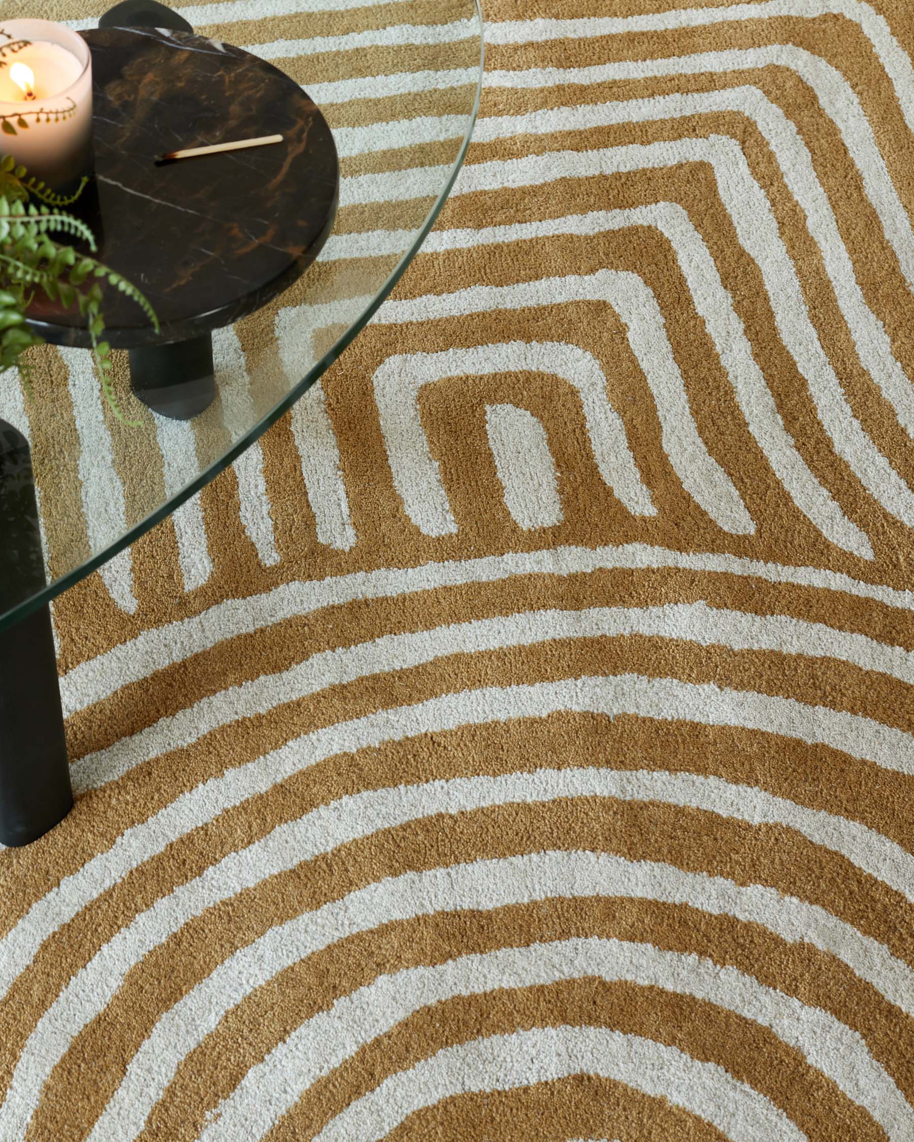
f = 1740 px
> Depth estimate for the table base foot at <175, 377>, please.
I'd estimate 124.7 cm.
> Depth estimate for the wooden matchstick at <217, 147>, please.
I'd estimate 134.0 cm.
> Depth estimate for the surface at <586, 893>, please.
I'd estimate 148.5 cm.
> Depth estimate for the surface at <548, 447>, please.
I'd estimate 176.3 cm.
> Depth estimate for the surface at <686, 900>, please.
I'd estimate 148.5 cm.
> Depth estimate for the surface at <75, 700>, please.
I'd estimate 156.3 cm.
